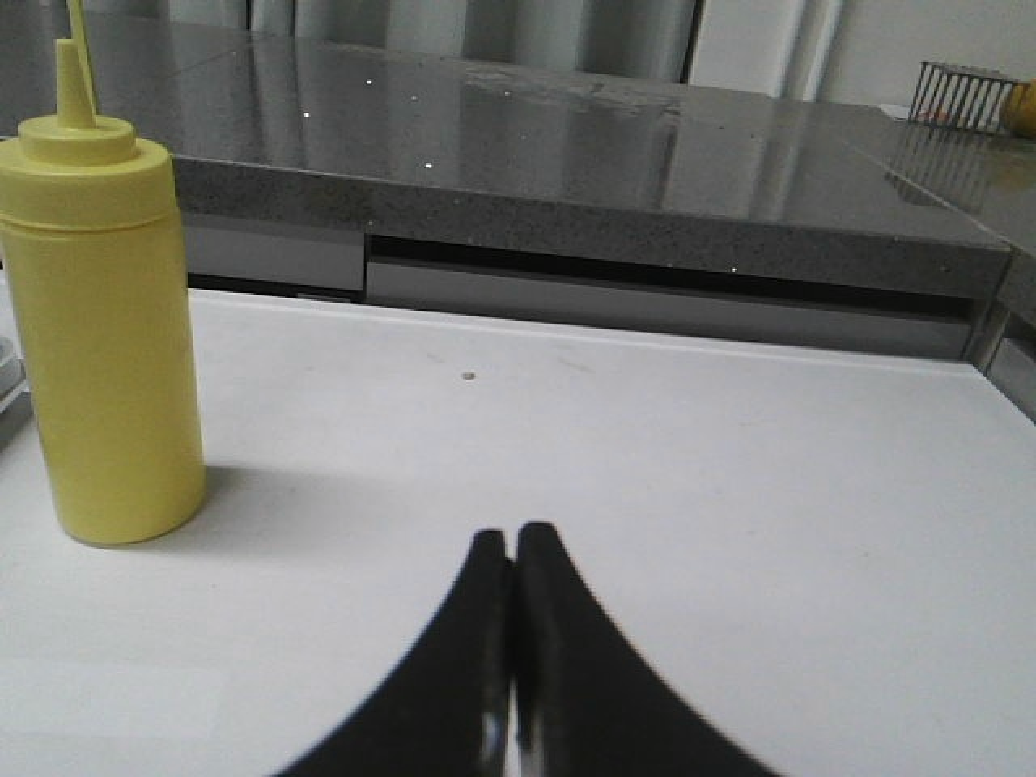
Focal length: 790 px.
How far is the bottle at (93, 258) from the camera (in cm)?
30.7
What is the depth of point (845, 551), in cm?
39.5
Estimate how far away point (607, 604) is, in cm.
34.6
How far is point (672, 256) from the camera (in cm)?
55.8
